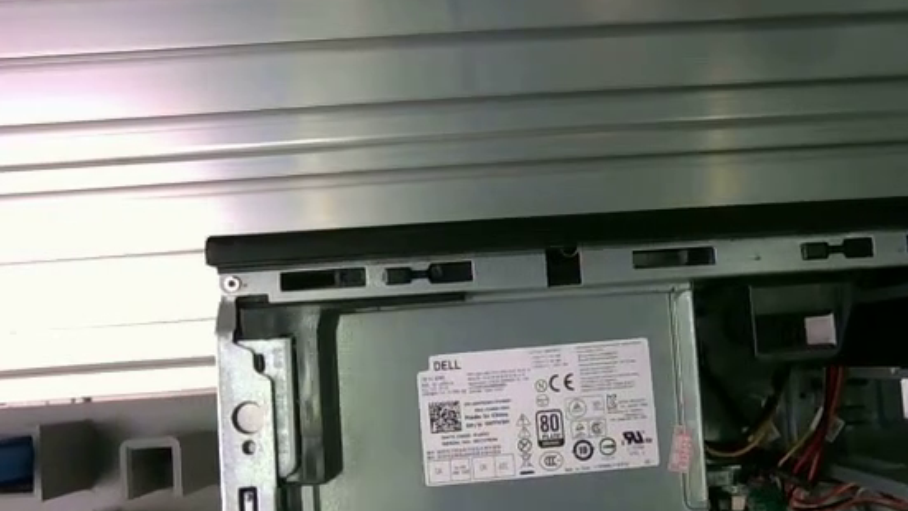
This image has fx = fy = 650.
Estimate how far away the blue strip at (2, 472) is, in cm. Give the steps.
True span ≈ 2.4 cm
Edge pixels: (0, 440), (4, 491)
Span in pixels = sqrt((4 - 0)^2 + (491 - 440)^2) = 51 px
Depth = focal length * true span / span in pixels = 650 * 2.4 / 51 = 30.6 cm
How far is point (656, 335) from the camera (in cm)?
21.7
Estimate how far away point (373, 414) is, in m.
0.213
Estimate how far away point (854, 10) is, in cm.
39.3
